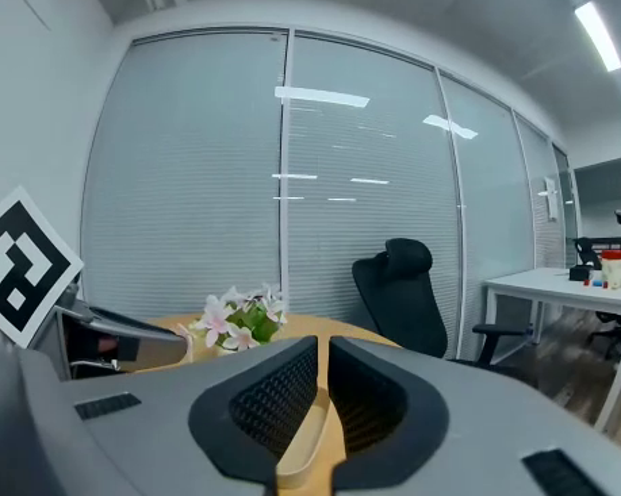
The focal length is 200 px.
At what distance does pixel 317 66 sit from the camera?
915 mm

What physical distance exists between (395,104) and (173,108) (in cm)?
123.2

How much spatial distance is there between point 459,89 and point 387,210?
128.1 cm

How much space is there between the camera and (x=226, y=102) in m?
0.854

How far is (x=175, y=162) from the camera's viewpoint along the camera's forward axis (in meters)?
0.833

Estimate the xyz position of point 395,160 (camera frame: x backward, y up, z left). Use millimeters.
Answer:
(-999, 481, -462)

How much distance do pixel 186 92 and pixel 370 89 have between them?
1.017 meters

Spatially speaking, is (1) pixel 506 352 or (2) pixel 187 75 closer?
(2) pixel 187 75

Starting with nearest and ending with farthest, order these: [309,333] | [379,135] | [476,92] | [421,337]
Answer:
[309,333], [421,337], [379,135], [476,92]

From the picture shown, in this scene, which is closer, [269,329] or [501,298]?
[269,329]

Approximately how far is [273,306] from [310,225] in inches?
22.70

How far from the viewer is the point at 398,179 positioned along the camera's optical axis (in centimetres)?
100.4

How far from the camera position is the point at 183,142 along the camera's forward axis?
834 millimetres

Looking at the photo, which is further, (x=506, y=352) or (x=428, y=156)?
(x=506, y=352)

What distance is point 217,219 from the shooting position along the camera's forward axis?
34.62 inches

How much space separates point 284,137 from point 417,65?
1169 mm

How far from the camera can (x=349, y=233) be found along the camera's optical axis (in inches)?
38.13

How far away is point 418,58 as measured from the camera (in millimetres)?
1000

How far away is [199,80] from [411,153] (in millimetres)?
1242

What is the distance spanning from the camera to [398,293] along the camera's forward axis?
2.702ft

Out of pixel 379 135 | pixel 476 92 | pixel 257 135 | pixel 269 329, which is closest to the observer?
pixel 269 329

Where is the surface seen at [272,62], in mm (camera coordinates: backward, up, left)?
(-877, 1011, 231)

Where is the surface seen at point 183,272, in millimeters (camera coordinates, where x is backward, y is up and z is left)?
(-862, -115, 577)
